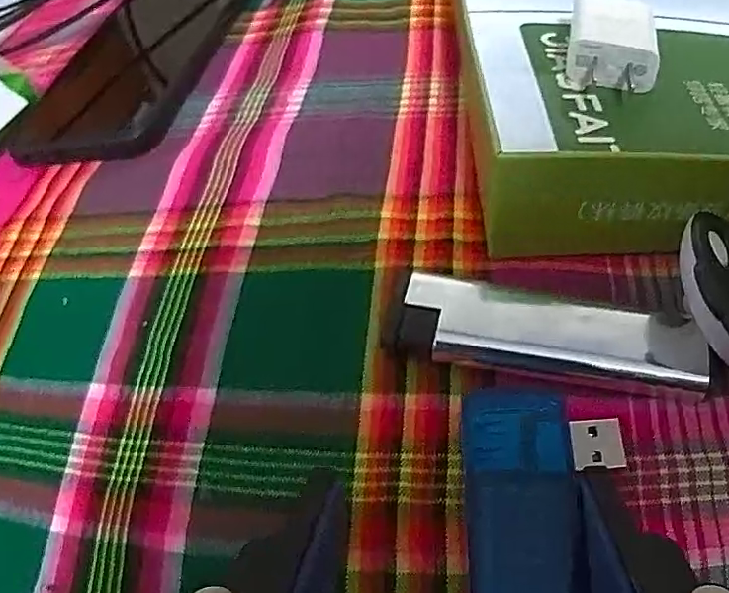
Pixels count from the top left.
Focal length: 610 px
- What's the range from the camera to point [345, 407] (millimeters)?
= 139
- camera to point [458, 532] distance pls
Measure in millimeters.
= 117
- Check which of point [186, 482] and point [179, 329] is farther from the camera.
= point [179, 329]
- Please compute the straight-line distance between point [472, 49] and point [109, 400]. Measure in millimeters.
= 137
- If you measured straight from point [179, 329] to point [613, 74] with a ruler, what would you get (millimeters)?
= 165
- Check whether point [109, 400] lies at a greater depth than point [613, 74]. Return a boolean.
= false
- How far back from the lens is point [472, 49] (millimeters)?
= 162
